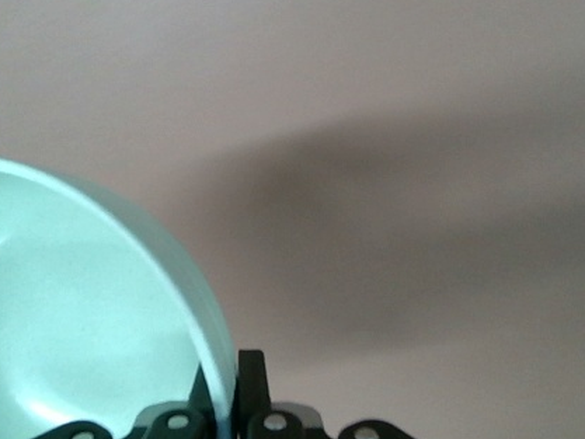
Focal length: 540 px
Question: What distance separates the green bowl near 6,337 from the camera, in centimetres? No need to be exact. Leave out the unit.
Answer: 18

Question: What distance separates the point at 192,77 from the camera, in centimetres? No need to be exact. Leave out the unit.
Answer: 29

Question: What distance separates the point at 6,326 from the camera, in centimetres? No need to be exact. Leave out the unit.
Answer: 18

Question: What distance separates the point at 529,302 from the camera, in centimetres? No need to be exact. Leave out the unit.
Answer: 32

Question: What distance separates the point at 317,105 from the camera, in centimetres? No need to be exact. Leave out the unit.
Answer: 29

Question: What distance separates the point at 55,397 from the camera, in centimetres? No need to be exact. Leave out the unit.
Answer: 19

